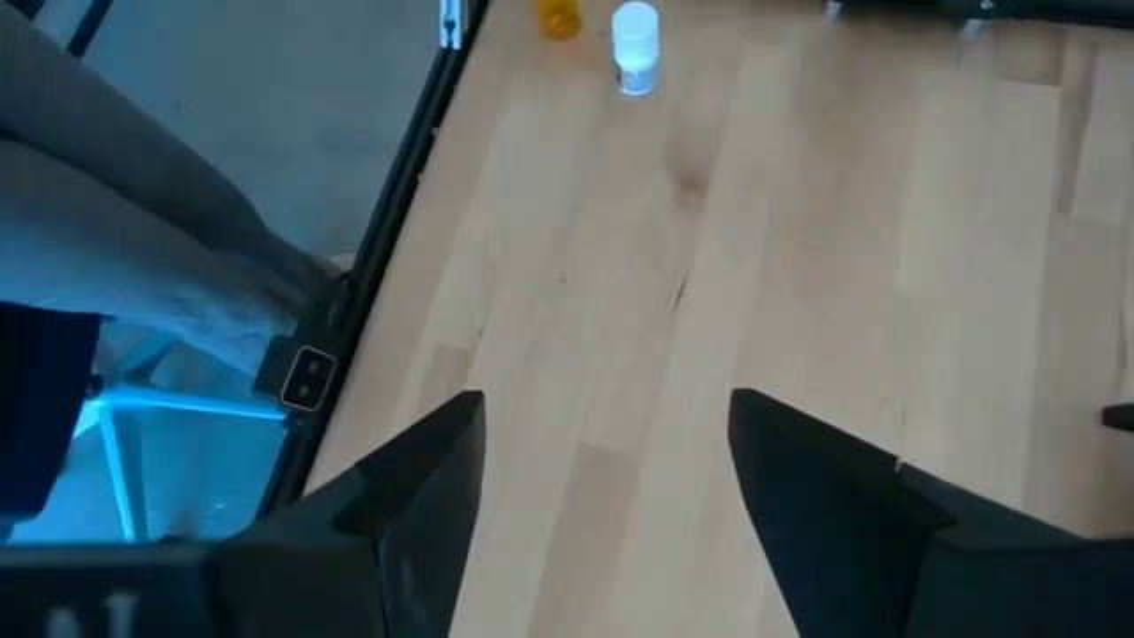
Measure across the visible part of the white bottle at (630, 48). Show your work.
Actual span ≈ 3.7 cm
Edges: (612, 48), (660, 48)
Span in pixels = 660 - 612 = 48 px
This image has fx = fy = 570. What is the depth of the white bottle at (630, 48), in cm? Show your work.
Depth = focal length * actual span / span in pixels = 570 * 3.7 / 48 = 43.9 cm
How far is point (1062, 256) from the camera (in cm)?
39.5
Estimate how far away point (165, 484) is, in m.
1.27
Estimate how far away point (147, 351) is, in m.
1.27
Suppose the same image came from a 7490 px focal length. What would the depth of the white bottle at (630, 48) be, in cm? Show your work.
Depth = focal length * actual span / span in pixels = 7490 * 3.7 / 48 = 577.4 cm
